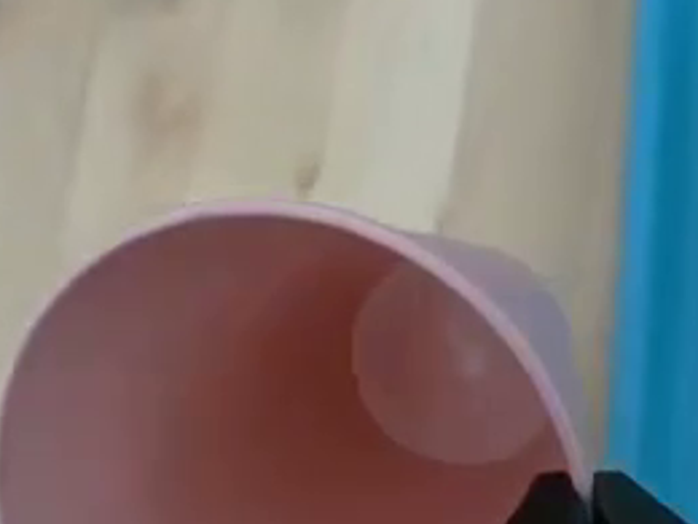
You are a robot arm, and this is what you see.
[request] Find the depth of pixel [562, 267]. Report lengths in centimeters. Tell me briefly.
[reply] The depth of pixel [562, 267] is 28.8cm.
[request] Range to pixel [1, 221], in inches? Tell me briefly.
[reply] Looking through the camera, pixel [1, 221] is about 13.7in away.
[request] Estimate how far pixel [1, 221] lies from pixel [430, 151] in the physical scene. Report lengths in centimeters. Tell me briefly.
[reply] Pixel [430, 151] and pixel [1, 221] sit about 16.1cm from each other.
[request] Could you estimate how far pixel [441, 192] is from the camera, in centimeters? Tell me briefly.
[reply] The distance from the camera to pixel [441, 192] is 30.5cm.
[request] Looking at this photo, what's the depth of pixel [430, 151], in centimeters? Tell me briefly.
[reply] The distance between the lens and pixel [430, 151] is 31.0cm.
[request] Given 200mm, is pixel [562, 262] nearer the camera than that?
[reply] no
